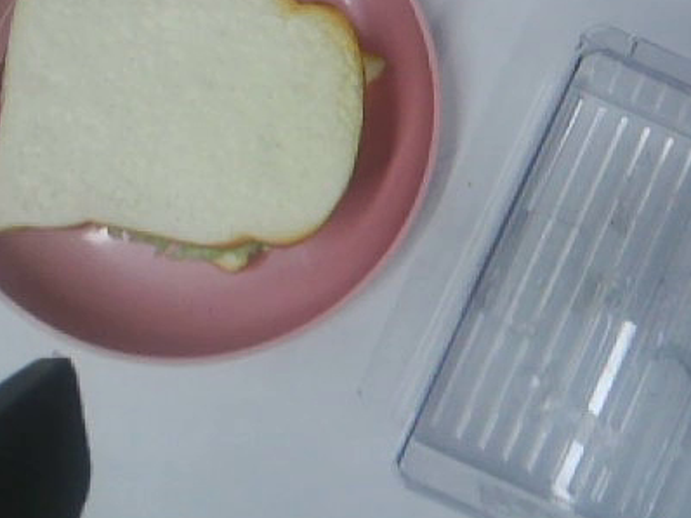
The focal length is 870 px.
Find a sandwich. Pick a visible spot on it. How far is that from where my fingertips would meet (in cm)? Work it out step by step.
Where the fingertips would meet: pixel (402, 404), depth ~ 12.0 cm
Sandwich: pixel (174, 106), depth ~ 32.8 cm
Forward = object depth - fingertip depth = 32.8 - 12.0 = 20.8 cm
Right of the fingertips ~ -8.5 cm
Down from the fingertips ~ -5.8 cm
Straight-line distance = sqrt(forward**2 + right**2 + down**2) = sqrt(20.8**2 + (-8.5)**2 + (-5.8)**2) = 23.2 cm
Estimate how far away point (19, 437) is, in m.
0.102
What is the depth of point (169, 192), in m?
0.330
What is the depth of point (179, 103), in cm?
32.8
